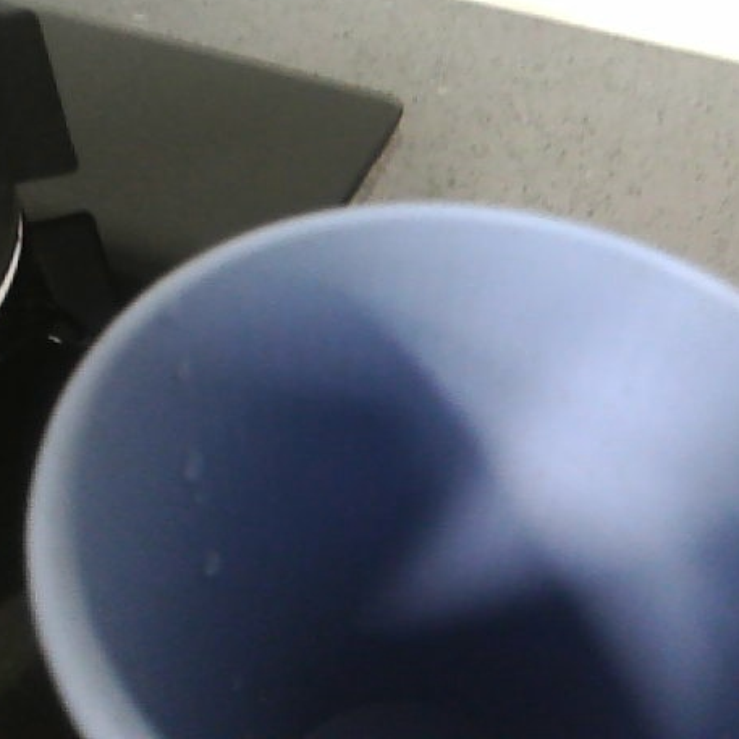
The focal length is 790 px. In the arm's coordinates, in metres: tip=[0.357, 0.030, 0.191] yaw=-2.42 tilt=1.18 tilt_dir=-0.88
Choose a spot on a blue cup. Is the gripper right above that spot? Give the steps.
Blue cup: at (406, 471)
Spot straight below the gripper: (449, 621)
Offset right in the image ≈ -0.008 m
Offset up in the image ≈ 0.010 m
Image right, in the arm's axes = (cos(yaw), sin(yaw)) = (cos(-2.42), sin(-2.42)) = (-0.751, -0.661)
Image up, in the arm's axes = (-sin(yaw), cos(yaw)) = (0.661, -0.751)
Move = offset right × image right + offset up × image up = -0.008 × (-0.751, -0.661) + 0.010 × (0.661, -0.751) = (0.013, -0.002) m
Target = tip + move = (0.357, 0.030) + (0.013, -0.002) = (0.370, 0.028) m
Distance to move = √(0.013² + (-0.002)²) = 0.013 m
Lined up (within 0.02 m)? 0.013 < 0.02, so yes
